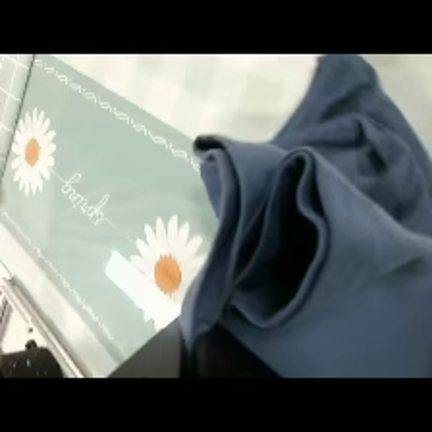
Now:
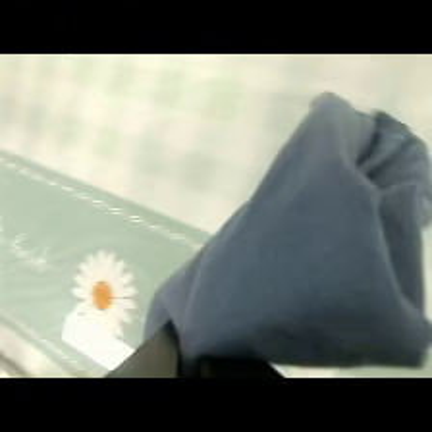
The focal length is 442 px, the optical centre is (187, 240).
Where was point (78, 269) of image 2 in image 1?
[141, 231]
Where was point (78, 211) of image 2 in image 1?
[150, 159]
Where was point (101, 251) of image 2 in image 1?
[174, 217]
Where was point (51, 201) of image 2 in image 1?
[117, 140]
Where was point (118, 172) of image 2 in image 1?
[213, 116]
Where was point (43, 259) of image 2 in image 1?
[101, 209]
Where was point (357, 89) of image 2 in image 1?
out of view
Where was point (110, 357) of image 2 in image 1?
hidden
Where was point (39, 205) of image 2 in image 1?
[103, 142]
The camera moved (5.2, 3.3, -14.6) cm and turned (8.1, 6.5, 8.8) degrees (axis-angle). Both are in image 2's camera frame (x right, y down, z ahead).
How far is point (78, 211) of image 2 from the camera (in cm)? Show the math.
Same point in image 1: (150, 159)
Lens distortion: small
Corrected for the turn = (150, 159) rotated by (-8.1, -6.5, -8.8) degrees = (93, 232)
Disparity in y = 232 − 211 = 21 px
Pixels from centre = 232 − 240 = -8 px
Depth = (focal length × move down − pixels from centre × move ahead) ÷ disparity = (442 × 3.3 − (-8) × (-14.6)) ÷ 21 = (1458.6 − 116.8) ÷ 21 = 1341.8 ÷ 21 = 63.9 cm
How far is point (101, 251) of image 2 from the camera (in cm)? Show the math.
Same point in image 1: (174, 217)
Lens distortion: small
Corrected for the turn = (174, 217) rotated by (-8.1, -6.5, -8.8) degrees = (125, 286)
Disparity in y = 286 − 251 = 35 px
Pixels from centre = 286 − 240 = 46 px
Depth = (focal length × move down − pixels from centre × move ahead) ÷ disparity = (442 × 3.3 − 46 × (-14.6)) ÷ 35 = (1458.6 − (-671.6)) ÷ 35 = 2130.2 ÷ 35 = 60.9 cm
